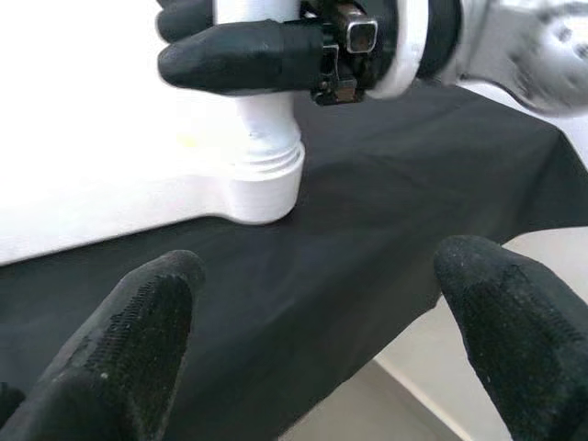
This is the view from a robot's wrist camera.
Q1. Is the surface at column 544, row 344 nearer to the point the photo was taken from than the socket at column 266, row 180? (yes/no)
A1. yes

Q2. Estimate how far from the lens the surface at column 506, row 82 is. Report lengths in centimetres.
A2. 18.0 centimetres

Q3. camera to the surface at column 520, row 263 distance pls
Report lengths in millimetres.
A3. 77 millimetres

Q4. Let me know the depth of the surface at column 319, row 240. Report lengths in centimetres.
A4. 25.4 centimetres

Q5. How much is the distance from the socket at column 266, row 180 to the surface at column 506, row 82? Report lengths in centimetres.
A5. 13.6 centimetres

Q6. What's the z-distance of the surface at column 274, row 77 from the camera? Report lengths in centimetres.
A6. 14.2 centimetres

